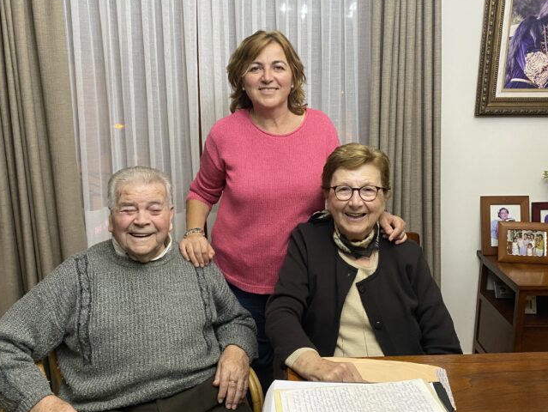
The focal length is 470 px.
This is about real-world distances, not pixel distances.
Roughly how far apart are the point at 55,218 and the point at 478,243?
2205 millimetres

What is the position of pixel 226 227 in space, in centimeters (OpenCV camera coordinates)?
(-18, 8, 180)

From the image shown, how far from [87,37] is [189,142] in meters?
0.67

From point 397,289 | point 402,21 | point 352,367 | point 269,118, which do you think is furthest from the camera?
point 402,21

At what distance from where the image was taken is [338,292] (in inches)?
58.2

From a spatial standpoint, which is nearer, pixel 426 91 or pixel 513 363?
pixel 513 363

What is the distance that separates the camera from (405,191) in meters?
2.32

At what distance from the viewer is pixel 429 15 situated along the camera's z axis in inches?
84.5

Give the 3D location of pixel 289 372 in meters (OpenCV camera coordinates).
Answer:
(0.04, 0.42, 1.18)

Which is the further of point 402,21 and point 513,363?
point 402,21

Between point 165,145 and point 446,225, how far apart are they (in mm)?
1537

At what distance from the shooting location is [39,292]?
1410 mm

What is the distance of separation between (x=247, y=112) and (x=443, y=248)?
1.40m

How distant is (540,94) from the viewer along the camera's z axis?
235 cm

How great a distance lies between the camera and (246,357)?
1.53m

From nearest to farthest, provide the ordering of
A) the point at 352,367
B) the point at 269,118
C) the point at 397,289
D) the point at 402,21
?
1. the point at 352,367
2. the point at 397,289
3. the point at 269,118
4. the point at 402,21

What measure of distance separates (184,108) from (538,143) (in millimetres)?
1851

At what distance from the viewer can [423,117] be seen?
2.27 meters

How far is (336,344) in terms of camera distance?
1482 mm

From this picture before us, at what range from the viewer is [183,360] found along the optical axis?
4.77 ft

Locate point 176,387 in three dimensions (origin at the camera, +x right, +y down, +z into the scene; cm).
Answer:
(-29, 54, 144)

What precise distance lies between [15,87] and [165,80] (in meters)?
0.66

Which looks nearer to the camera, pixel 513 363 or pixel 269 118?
pixel 513 363
